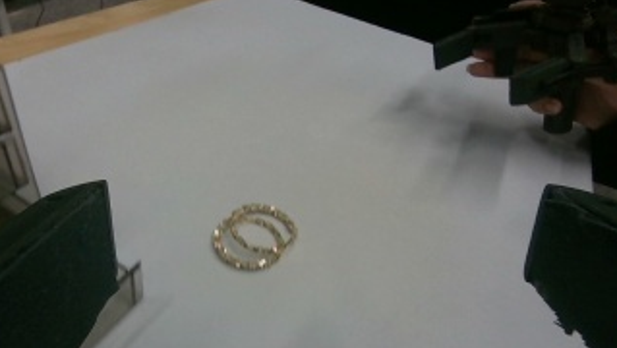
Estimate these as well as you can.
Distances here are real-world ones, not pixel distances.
**If I drew a straight line from the spot at pixel (89,115) to the spot at pixel (117,41), how long would it be? Tell me briefly.**
Roughly 14.8 cm.

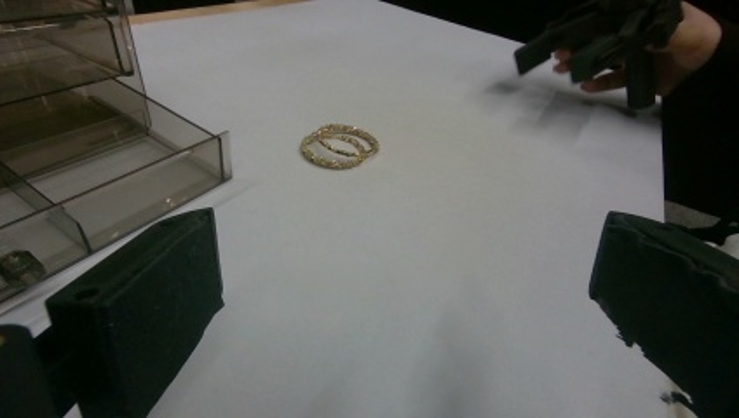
**If I drew a straight line from the spot at pixel (401,208) to the box seen at (79,148), how long would it be? Tell me briefly.**
Roughly 18.8 cm.

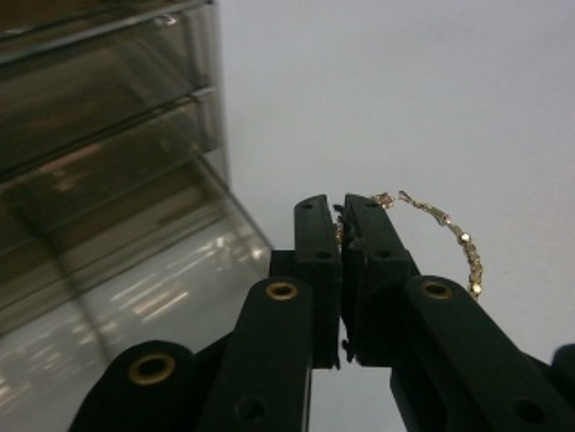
**If I drew a straight line from the spot at pixel (574,60) to the spot at pixel (203,380), how long would it be? Tell me briefly.**
Roughly 37.2 cm.

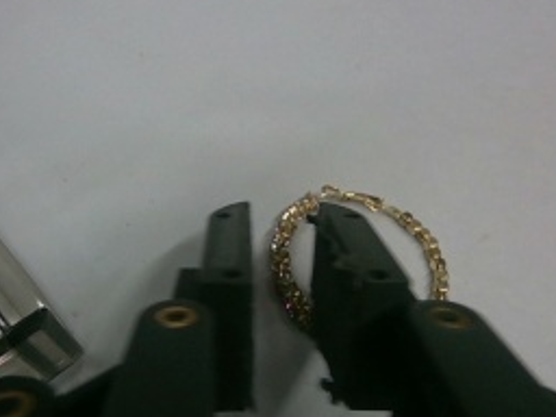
**If I drew a straight line from the spot at pixel (92,357) to the spot at pixel (494,281), how long would it be? Tell me briefly.**
Roughly 9.6 cm.

